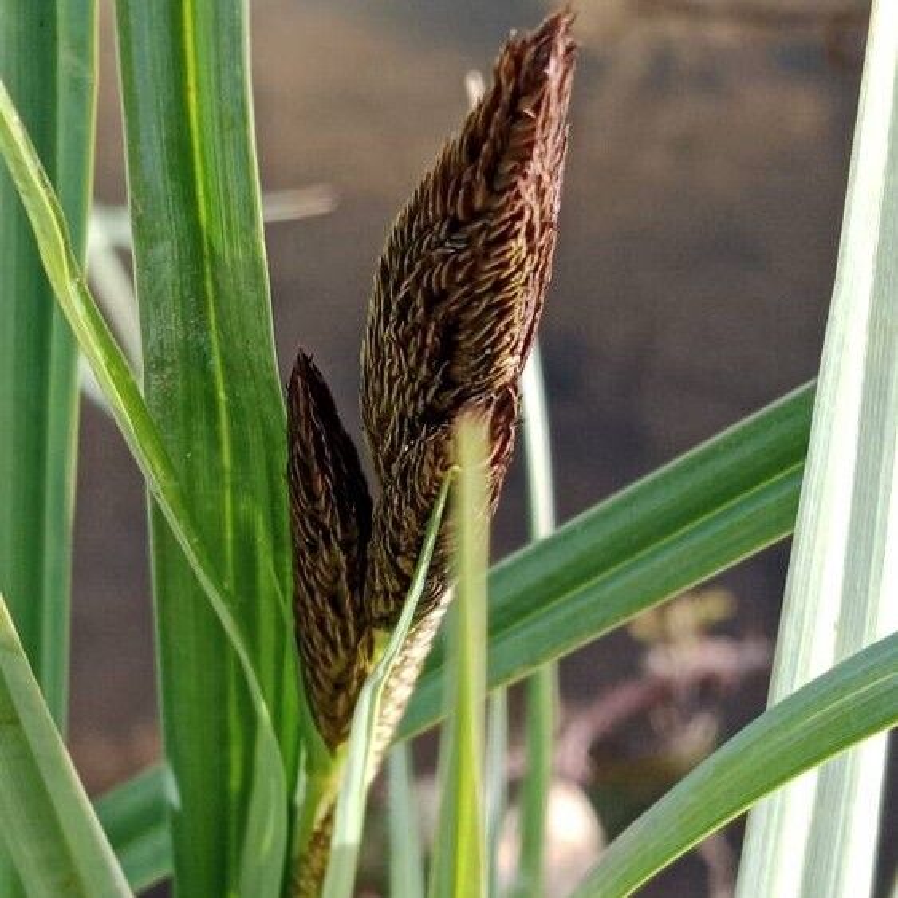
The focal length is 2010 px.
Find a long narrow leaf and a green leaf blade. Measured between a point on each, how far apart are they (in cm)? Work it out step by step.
Long narrow leaf: at (212, 415), depth ≈ 17.9 cm
Green leaf blade: at (634, 514), depth ≈ 19.3 cm
Offset across the image ≈ 4.0 cm
Depth offset = 19.3 - 17.9 = 1.4 cm
Straight-line distance = sqrt(offset across the image^2 + depth offset^2) = sqrt(4.0^2 + 1.4^2) = 4.2 cm
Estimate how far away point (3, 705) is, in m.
0.16
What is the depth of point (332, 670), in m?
0.17
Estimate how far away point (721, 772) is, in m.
0.16
